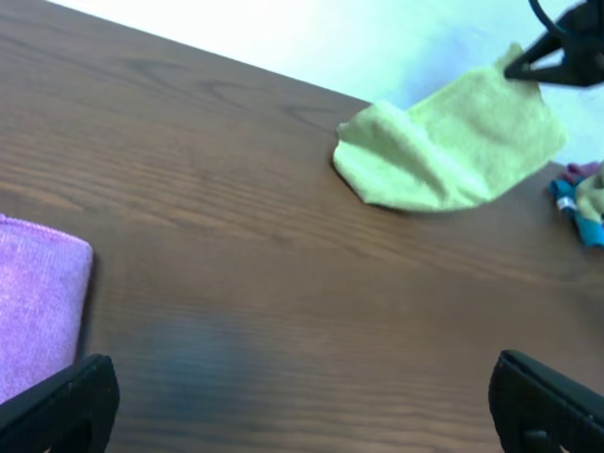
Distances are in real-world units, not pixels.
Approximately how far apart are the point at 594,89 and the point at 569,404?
92.5 cm

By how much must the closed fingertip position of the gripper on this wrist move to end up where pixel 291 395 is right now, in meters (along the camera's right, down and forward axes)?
(-0.006, 0.085, 0.190)

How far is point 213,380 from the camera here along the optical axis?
271 mm

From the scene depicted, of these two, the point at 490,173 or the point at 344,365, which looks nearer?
the point at 344,365

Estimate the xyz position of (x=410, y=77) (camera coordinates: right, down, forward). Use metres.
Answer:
(0.185, -0.255, 0.699)

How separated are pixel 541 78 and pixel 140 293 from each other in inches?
16.40

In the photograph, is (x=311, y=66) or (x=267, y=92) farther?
(x=311, y=66)

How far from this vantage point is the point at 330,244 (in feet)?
1.339

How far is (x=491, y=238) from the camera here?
539 millimetres

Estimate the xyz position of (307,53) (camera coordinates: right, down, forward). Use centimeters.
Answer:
(0.8, -27.2, 64.1)

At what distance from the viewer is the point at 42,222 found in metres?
0.300

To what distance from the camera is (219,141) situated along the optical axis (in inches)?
17.86

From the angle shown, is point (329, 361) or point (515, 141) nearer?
point (329, 361)

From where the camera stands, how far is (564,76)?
38.7cm

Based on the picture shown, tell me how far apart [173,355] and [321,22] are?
53.5cm

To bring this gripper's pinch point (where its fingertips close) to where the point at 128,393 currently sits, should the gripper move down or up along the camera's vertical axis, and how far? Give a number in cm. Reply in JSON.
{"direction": "down", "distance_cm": 6.7}

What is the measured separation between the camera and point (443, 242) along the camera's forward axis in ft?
1.611

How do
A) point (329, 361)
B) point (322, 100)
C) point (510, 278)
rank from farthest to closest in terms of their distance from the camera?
1. point (322, 100)
2. point (510, 278)
3. point (329, 361)

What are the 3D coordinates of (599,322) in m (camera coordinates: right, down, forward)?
(0.367, 0.119, 0.504)

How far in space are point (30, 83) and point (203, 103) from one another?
0.177 meters

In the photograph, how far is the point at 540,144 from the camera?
44.1 centimetres

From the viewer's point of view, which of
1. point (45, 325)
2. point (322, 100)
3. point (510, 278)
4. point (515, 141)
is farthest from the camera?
point (322, 100)

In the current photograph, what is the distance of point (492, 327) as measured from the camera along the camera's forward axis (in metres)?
0.419

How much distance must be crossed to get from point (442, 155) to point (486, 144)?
4.8 cm

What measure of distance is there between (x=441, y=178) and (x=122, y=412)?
1.235 ft

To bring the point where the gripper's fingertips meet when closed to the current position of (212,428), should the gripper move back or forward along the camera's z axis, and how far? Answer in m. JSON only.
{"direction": "forward", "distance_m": 0.155}

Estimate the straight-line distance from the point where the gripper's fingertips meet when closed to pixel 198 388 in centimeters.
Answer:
19.4
